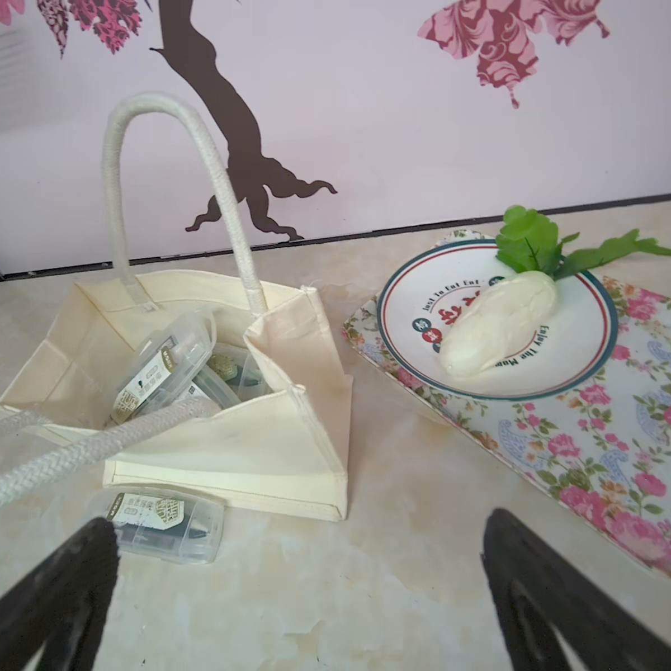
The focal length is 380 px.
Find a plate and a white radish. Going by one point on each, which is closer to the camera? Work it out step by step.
Plate: at (445, 275), depth: about 41.8 cm
White radish: at (498, 322), depth: about 31.2 cm
Depths: 31.2 < 41.8
Closer: white radish
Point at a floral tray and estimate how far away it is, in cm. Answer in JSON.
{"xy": [647, 448], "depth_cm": 27.1}
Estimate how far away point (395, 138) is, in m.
0.485
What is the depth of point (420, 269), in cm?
42.3
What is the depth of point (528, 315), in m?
0.319
